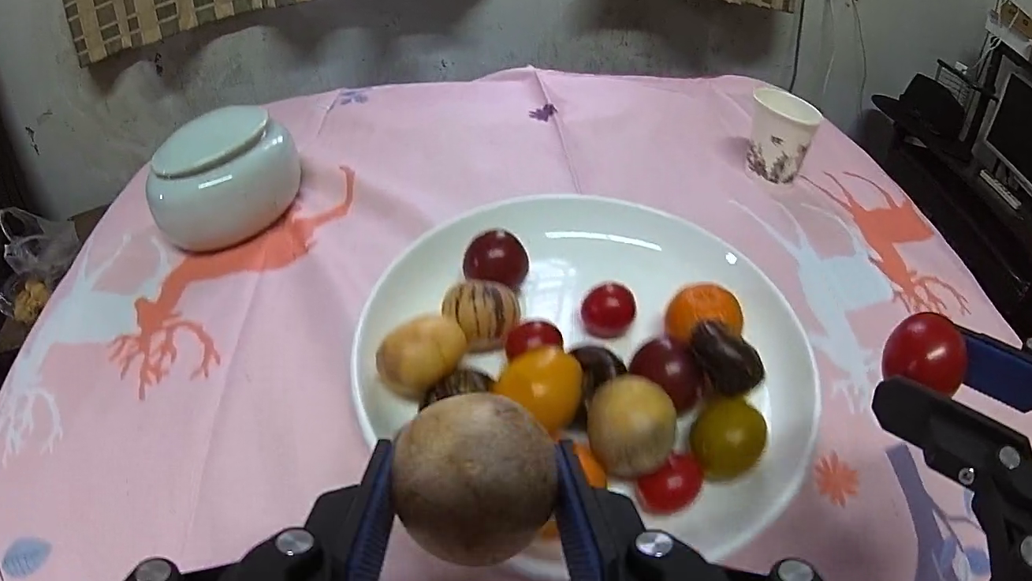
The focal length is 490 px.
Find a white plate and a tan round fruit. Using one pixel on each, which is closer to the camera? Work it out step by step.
White plate: at (579, 241), depth ≈ 32.2 cm
Tan round fruit: at (474, 466), depth ≈ 9.7 cm
Comparison: 9.7 < 32.2
Closer to the camera: tan round fruit
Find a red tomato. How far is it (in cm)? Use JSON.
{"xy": [671, 487], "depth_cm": 19.1}
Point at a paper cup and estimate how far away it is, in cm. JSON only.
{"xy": [785, 123], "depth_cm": 33.1}
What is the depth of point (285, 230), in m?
0.366
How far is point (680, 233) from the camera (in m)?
0.308
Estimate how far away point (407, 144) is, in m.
0.430
